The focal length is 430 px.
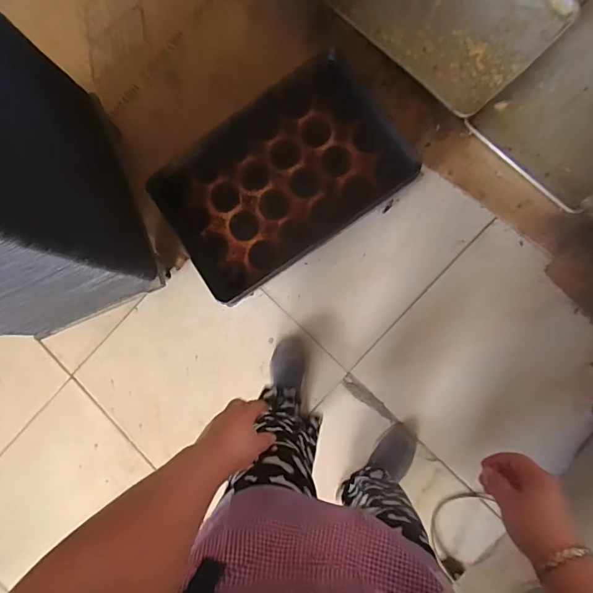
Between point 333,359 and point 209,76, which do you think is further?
point 209,76

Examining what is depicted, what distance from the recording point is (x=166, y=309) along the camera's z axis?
4.333 ft

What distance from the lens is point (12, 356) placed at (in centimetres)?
138.9

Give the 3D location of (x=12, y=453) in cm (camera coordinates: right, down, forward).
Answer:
(-88.6, 49.0, 134.6)

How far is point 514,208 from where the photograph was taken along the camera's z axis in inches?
47.04

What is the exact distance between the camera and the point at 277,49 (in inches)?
52.95

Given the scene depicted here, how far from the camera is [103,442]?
1297 millimetres

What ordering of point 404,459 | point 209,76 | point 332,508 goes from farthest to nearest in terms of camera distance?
1. point 209,76
2. point 404,459
3. point 332,508

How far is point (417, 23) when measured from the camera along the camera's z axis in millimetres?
1251

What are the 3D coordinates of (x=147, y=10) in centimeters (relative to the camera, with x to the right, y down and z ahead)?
(-48.7, -93.0, 140.4)

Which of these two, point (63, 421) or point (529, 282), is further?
point (63, 421)

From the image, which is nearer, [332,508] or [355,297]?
[332,508]

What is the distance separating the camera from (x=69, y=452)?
132.2 centimetres

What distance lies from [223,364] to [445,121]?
93.6 centimetres

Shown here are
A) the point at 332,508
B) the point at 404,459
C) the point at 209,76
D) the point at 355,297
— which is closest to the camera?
the point at 332,508

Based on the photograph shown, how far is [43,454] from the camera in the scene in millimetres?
1332

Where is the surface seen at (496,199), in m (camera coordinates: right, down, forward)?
(0.557, -0.270, 1.204)

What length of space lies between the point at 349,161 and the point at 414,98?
0.361 meters

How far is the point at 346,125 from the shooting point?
42.56 inches

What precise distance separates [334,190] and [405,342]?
477 millimetres

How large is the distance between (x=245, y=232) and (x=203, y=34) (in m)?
0.733

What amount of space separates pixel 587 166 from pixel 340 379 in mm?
934

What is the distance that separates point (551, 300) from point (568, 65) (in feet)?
2.098
